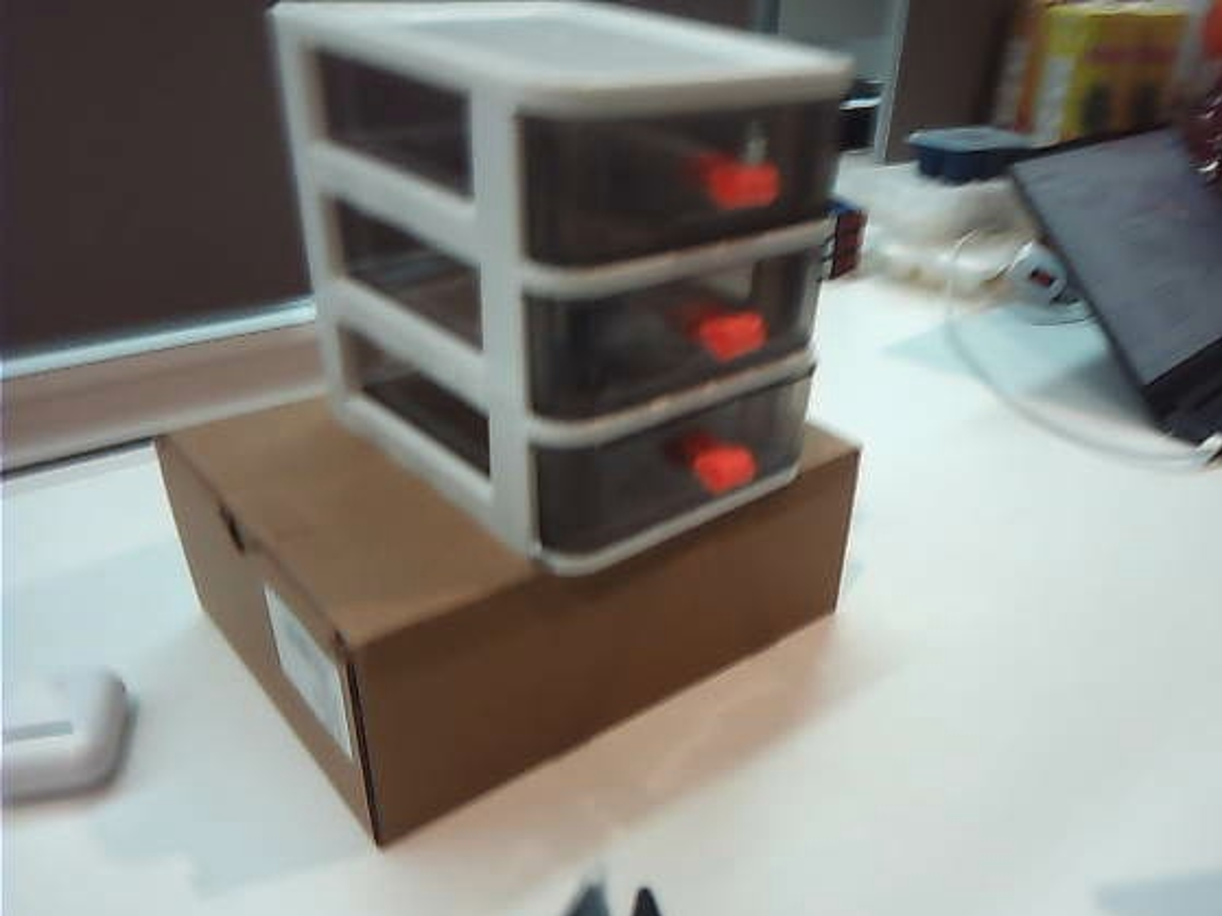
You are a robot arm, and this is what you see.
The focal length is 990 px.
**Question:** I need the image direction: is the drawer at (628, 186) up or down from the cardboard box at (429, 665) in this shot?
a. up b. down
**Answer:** a

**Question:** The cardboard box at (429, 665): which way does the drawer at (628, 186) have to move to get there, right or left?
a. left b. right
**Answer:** a

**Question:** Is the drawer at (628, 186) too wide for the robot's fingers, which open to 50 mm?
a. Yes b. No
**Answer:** b

